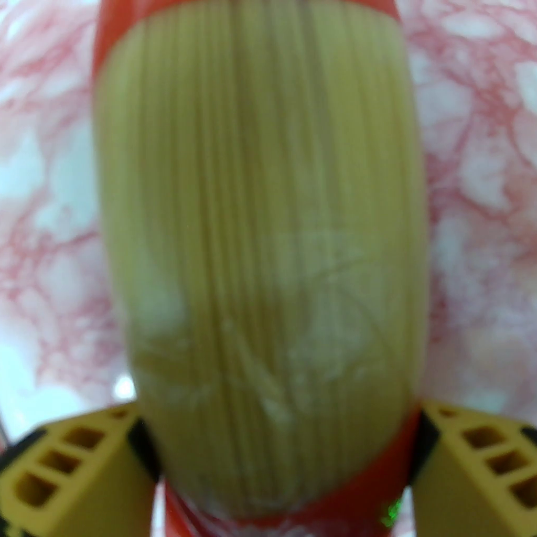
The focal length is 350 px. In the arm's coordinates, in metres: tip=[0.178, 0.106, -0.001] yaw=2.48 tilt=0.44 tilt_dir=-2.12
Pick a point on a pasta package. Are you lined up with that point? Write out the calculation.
Pasta package: at (263, 183)
Where the gripper would land: (290, 428)
Error right in the picture: about -0.004 m
Error up in the picture: about 0.062 m
Picture right, in the arm's axes = (cos(yaw), sin(yaw)) = (cos(2.48), sin(2.48)) = (-0.789, 0.614)
Picture up, in the arm's axes = (-sin(yaw), cos(yaw)) = (-0.614, -0.789)
Move = error right * picture right + error up * picture up = -0.004 * (-0.789, 0.614) + 0.062 * (-0.614, -0.789) = (-0.035, -0.051) m
New position = tip + move = (0.178, 0.106) + (-0.035, -0.051) = (0.143, 0.055) m
Length of the move = sqrt((-0.035)^2 + (-0.051)^2) = 0.062 m
Lined up (within 0.02 m)? 0.062 >= 0.02, so no
